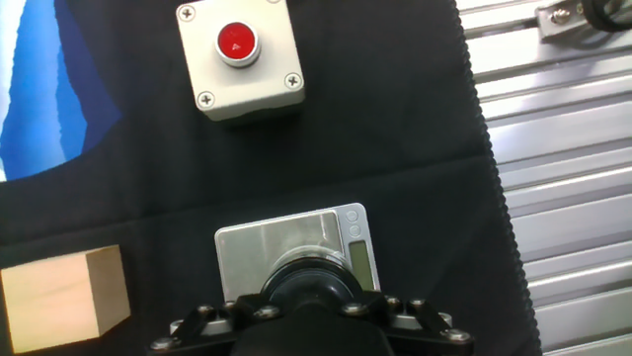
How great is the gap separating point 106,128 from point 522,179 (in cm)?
36.2

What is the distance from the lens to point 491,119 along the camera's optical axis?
39.3cm

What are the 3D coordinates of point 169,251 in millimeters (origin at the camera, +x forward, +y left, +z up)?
(377, 126, -65)

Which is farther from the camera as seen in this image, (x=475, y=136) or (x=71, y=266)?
(x=475, y=136)

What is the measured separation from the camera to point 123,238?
377 mm

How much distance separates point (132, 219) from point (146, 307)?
0.244 ft

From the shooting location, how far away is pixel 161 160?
0.381m

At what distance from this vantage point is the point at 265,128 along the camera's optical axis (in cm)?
38.6

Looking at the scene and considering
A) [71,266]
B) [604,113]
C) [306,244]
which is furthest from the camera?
[604,113]

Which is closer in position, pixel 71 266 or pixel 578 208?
pixel 71 266

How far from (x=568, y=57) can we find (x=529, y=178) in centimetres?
11.4

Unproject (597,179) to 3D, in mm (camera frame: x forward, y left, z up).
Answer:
(394, -245, -5)

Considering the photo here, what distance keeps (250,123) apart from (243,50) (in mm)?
101

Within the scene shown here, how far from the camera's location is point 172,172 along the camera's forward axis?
0.381 metres

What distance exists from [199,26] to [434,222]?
0.801 ft

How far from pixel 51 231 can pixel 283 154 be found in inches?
8.04

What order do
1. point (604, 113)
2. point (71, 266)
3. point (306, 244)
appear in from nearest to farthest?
point (71, 266), point (306, 244), point (604, 113)

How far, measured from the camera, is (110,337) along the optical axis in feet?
1.221

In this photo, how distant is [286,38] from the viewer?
304 millimetres

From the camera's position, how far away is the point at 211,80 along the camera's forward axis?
301mm

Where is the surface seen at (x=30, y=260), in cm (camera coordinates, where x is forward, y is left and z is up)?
(37.4, 24.1, -7.2)

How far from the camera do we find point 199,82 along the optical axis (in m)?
0.301
